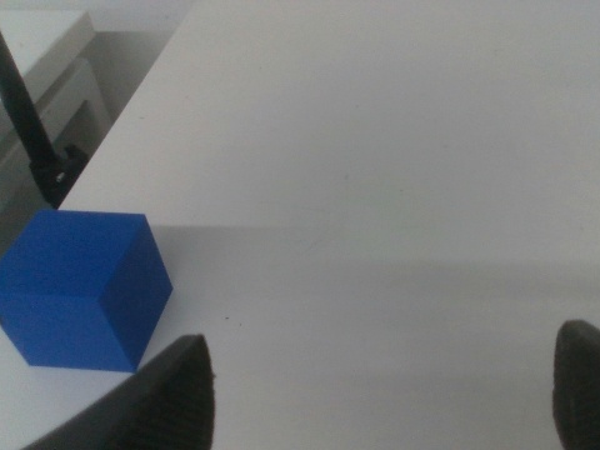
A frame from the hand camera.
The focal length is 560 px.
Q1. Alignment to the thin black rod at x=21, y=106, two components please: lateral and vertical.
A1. left: 0.247 metres, up: 0.001 metres

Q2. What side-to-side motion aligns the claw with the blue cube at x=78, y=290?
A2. left: 0.113 metres

